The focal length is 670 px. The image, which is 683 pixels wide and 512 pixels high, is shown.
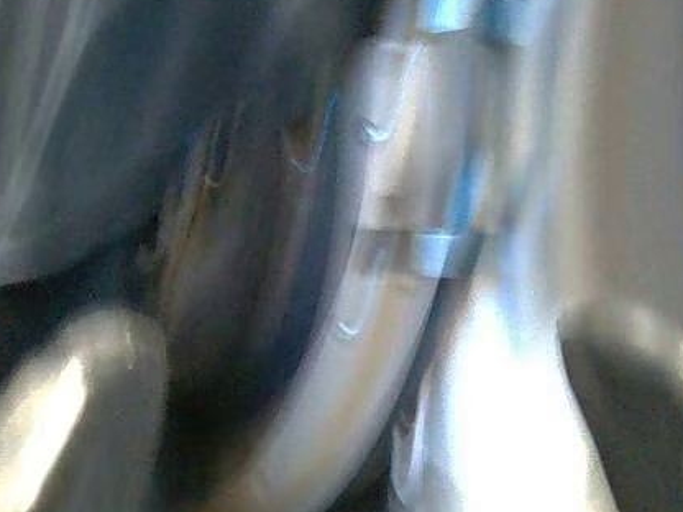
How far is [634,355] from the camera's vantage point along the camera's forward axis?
8.3 centimetres

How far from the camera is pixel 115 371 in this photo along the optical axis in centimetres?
7.6

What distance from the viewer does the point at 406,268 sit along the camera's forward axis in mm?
225

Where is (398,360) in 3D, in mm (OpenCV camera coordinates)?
(20, 37, 235)

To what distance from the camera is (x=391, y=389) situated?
0.786 ft

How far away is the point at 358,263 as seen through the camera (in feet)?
0.748

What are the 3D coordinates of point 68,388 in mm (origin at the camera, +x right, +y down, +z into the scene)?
(-29, 14, 69)

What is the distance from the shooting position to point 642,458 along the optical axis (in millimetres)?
82

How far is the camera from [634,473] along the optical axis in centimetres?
8.4

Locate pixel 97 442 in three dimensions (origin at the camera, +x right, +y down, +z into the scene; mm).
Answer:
(-26, 20, 71)

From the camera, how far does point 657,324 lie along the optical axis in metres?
0.084

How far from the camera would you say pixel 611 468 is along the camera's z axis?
0.293 ft
